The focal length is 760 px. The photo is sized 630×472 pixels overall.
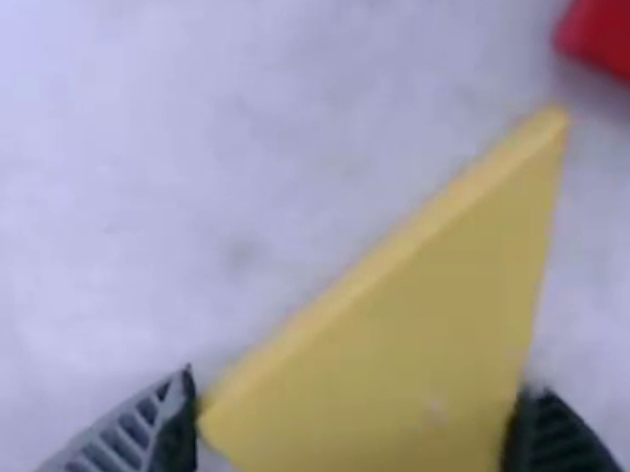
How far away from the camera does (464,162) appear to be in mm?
107

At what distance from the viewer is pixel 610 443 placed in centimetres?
11.9

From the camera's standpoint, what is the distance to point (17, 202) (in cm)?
10.8

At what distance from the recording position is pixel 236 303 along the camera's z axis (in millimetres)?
113

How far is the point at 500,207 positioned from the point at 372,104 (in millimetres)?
22

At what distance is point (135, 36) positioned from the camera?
10.2 centimetres

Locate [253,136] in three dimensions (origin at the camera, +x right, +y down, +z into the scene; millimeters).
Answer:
(-8, -14, 106)

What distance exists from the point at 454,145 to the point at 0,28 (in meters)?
0.063

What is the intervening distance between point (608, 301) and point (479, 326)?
1.9 cm

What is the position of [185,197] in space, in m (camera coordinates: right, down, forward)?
(-0.018, -0.005, 0.108)

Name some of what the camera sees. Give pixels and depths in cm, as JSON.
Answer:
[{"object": "yellow triangle", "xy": [428, 313], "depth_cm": 10.9}]

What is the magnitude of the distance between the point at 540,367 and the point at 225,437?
0.047m

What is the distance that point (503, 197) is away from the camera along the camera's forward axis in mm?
106

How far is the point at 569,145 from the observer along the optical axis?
106 mm

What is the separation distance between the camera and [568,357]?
4.51 inches
